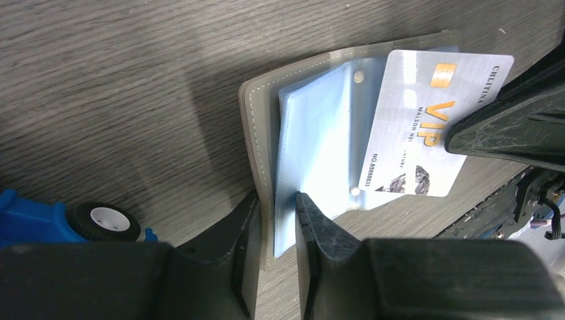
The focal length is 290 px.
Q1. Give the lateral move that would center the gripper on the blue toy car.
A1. 8 centimetres left, roughly.

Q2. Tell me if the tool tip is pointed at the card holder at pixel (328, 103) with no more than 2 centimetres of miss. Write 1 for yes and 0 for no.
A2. 0

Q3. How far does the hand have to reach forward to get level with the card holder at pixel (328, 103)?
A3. Around 3 centimetres to go.

